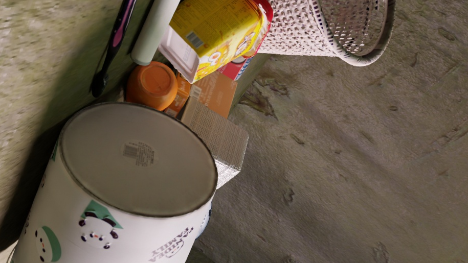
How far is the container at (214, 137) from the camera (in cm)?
71.4
